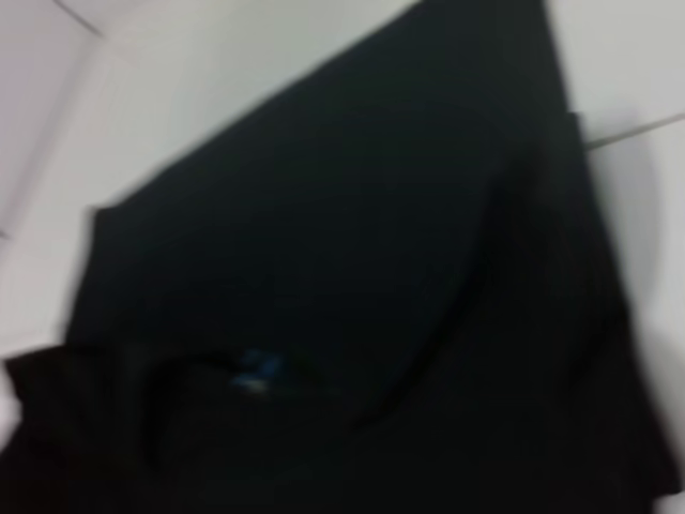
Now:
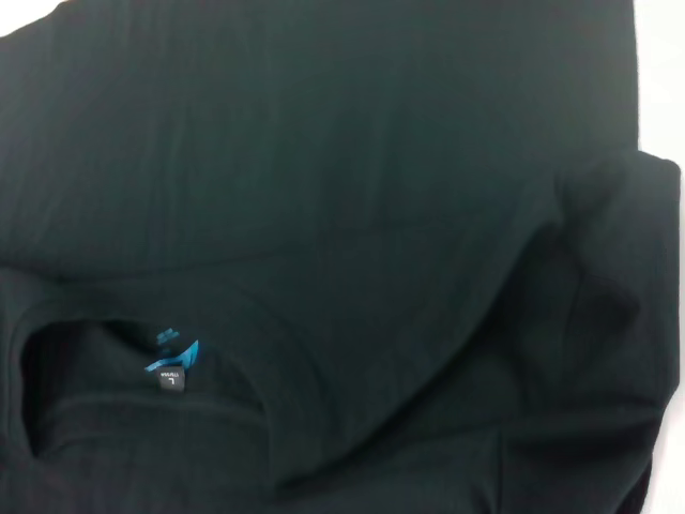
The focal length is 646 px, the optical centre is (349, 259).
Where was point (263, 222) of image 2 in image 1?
[370, 370]
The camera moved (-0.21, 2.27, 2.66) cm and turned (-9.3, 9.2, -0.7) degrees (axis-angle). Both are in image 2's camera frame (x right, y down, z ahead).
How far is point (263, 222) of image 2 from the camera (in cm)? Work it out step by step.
In image 1: (370, 370)
Lens distortion: small
Corrected for the turn = (370, 370) rotated by (9.3, -9.2, 0.7) degrees = (265, 264)
Shift in y = 264 - 222 = 42 px
Pixels from centre = 264 - 259 = 5 px
Depth = (focal length * move down - pixels from centre * move ahead) / shift = (646 * 2.27 - 5 * 2.66) / 42 = (1466.42 - 13.3) / 42 = 1453.12 / 42 = 34.6 cm
